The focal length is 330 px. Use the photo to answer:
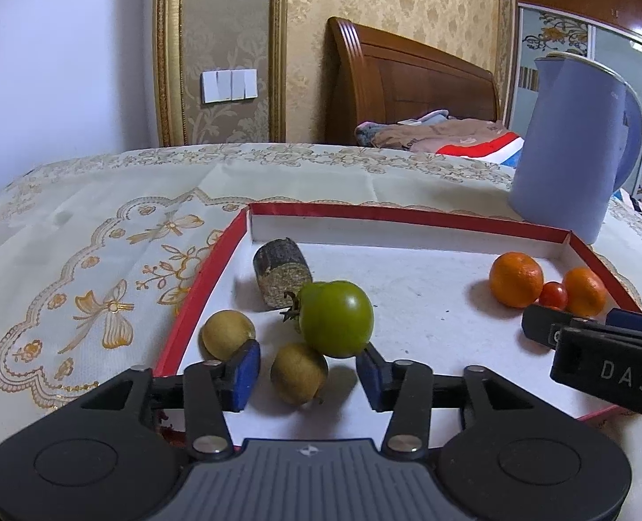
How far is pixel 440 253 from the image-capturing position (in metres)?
0.272

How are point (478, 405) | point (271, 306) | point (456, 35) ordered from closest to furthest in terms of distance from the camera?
point (478, 405) → point (271, 306) → point (456, 35)

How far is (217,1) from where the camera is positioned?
0.659 metres

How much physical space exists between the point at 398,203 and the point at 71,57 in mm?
852

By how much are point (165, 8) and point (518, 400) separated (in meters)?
0.928

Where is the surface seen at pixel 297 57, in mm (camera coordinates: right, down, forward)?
(-75, -689, 967)

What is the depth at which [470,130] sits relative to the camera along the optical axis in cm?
135.9

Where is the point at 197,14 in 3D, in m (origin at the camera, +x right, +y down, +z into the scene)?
(-0.315, -0.648, 0.645)

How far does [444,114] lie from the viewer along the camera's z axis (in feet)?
4.825

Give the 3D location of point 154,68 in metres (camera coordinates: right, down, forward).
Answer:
(-0.405, -0.479, 0.642)

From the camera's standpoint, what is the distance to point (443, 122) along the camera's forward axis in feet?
4.385

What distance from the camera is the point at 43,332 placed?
0.550 feet

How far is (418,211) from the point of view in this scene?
0.266m

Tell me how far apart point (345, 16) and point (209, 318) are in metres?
1.301

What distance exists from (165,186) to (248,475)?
16.05 inches

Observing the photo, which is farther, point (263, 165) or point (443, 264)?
point (263, 165)

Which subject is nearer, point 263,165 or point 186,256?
point 186,256

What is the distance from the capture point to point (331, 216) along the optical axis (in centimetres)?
26.5

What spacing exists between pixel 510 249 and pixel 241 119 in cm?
85.0

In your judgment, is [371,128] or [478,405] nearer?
[478,405]

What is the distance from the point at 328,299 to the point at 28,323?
225 millimetres

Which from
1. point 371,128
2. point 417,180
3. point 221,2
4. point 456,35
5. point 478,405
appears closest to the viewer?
point 478,405

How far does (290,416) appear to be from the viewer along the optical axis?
5.74 inches
